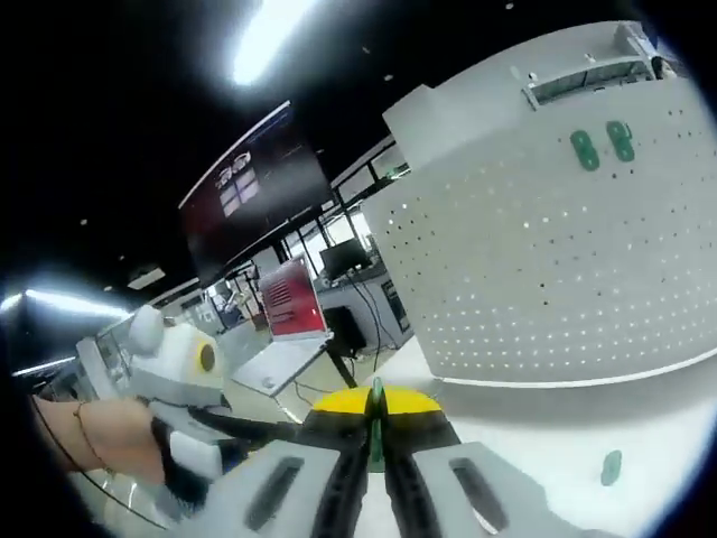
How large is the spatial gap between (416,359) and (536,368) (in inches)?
12.69

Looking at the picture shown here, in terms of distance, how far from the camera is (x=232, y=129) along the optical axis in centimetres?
182.9

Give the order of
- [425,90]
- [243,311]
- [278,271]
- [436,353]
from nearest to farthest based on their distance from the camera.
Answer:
[436,353], [278,271], [425,90], [243,311]

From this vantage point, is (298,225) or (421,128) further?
(421,128)

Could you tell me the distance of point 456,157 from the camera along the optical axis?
9.91 inches

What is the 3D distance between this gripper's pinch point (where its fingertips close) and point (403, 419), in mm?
55

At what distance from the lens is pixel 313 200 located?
1.771 feet

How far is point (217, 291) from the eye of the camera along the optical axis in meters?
4.643

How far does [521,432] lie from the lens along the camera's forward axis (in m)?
0.226

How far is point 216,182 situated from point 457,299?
757 mm

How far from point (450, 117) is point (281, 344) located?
110.23 inches

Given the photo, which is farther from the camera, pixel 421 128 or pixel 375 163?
pixel 375 163

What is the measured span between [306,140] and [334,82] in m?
2.078

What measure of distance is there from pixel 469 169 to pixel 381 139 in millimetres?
3768

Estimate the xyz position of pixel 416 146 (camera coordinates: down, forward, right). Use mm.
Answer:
(-1578, 2557, 526)

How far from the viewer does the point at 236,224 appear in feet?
1.995

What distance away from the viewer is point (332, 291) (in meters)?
2.849

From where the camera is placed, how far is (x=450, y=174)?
26.7 cm

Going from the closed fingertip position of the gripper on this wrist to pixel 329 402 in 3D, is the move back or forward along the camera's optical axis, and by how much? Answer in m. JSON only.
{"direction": "back", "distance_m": 0.042}

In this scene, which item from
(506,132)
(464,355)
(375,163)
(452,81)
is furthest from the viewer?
(375,163)

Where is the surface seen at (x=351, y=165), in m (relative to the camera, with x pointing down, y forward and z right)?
(-2.049, 4.063, -0.404)

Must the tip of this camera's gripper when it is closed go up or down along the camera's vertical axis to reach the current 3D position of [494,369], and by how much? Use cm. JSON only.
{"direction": "down", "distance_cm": 9.9}

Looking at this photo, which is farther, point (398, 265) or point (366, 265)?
point (366, 265)

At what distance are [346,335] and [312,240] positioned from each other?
3776 mm

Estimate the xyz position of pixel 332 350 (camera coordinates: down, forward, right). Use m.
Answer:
(0.265, 0.808, -0.145)

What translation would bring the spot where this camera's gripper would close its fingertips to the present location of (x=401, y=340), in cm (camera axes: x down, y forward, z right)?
(67.1, 247.1, 31.2)

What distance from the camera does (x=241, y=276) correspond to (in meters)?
4.364
